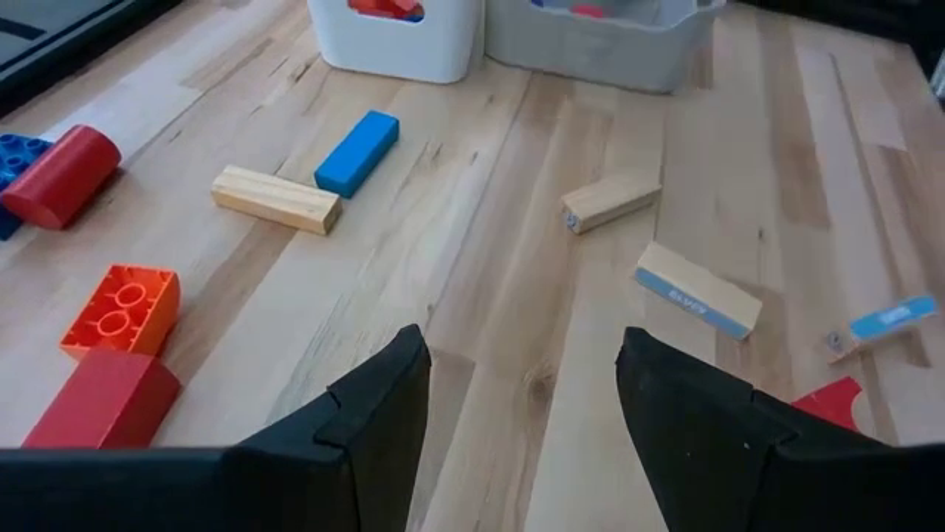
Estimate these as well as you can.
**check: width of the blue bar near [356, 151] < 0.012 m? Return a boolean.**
False

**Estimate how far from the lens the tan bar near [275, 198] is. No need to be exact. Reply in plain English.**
Somewhere near 0.29 m.

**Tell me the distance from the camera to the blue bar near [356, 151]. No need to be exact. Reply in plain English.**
About 0.32 m.

